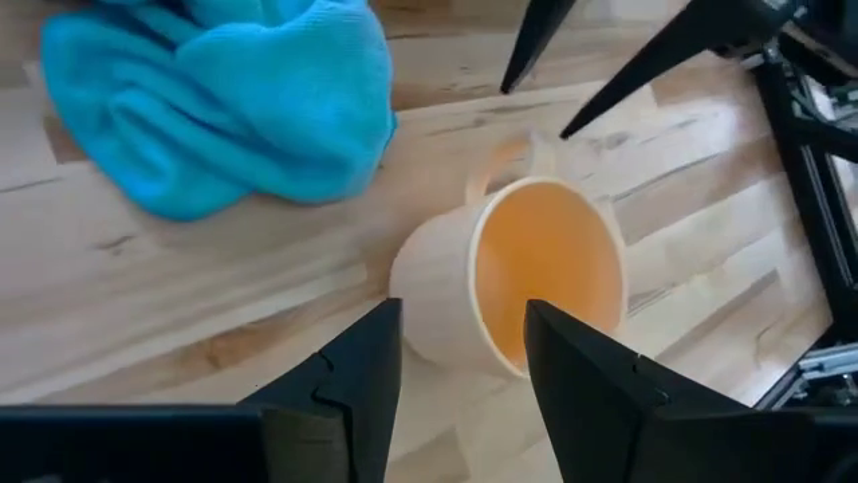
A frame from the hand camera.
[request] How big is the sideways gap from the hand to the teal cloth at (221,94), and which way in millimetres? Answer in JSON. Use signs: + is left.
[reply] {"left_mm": 94}
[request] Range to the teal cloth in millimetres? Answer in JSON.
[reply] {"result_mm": 171}
